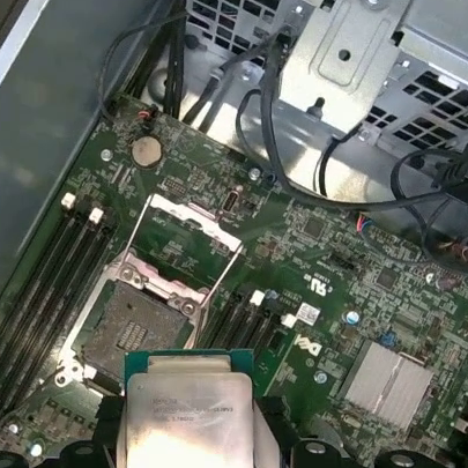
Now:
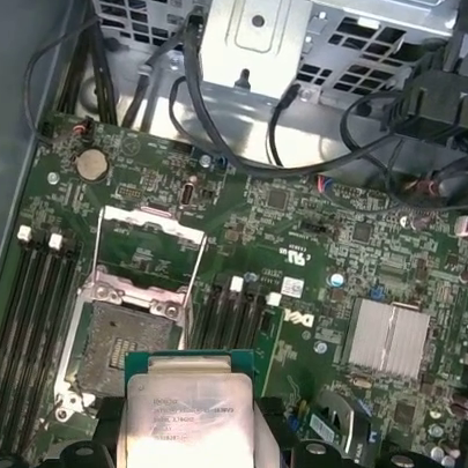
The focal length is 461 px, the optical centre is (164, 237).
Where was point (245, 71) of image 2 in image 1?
[321, 99]
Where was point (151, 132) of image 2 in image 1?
[209, 134]
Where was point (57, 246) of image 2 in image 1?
[96, 220]
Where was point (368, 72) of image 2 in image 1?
[432, 127]
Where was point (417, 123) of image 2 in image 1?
out of view
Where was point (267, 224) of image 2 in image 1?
[298, 249]
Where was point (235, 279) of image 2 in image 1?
[257, 292]
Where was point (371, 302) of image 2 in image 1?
[380, 346]
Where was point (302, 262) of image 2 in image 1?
[322, 293]
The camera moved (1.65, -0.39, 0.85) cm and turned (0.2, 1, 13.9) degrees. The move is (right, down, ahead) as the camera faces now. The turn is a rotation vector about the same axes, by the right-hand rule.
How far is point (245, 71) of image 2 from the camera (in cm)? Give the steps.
Match in image 1: (321, 99)
Lens distortion: small
Without the rotation = (321, 99) rotated by (-0.2, -1, -13.9) degrees = (275, 69)
Shift in x = 275 - 245 = 30 px
Pixels from centre = 275 - 164 = 111 px
Depth = (focal length * move right - pixels from centre * move ahead) / shift = (461 * 1.65 - 111 * 0.85) / 30 = (760.65 - 94.35) / 30 = 666.3 / 30 = 22.2 cm
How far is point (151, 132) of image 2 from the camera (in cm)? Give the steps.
Match in image 1: (209, 134)
Lens distortion: small
Without the rotation = (209, 134) rotated by (-0.2, -1, -13.9) degrees = (175, 129)
Shift in x = 175 - 151 = 24 px
Pixels from centre = 175 - 164 = 11 px
Depth = (focal length * move right - pixels from centre * move ahead) / shift = (461 * 1.65 - 11 * 0.85) / 24 = (760.65 - 9.35) / 24 = 751.3 / 24 = 31.3 cm
